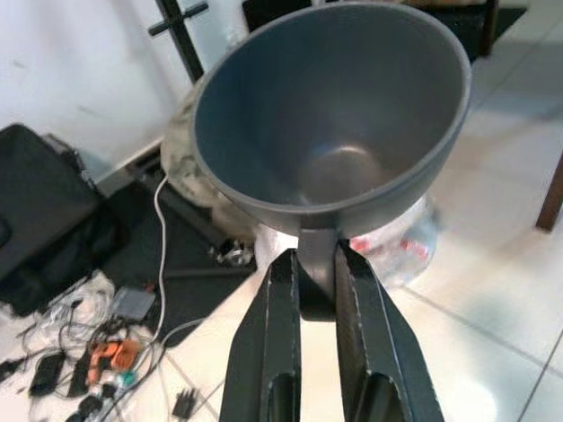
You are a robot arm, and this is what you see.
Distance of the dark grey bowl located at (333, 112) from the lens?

approximately 16.2 cm

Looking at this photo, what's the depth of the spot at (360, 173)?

approximately 16.1 cm

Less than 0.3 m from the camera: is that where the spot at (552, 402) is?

no

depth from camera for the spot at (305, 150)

approximately 17.0 cm

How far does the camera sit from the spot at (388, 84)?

approximately 13.8 cm

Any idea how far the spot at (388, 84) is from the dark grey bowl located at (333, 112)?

approximately 3.0 cm

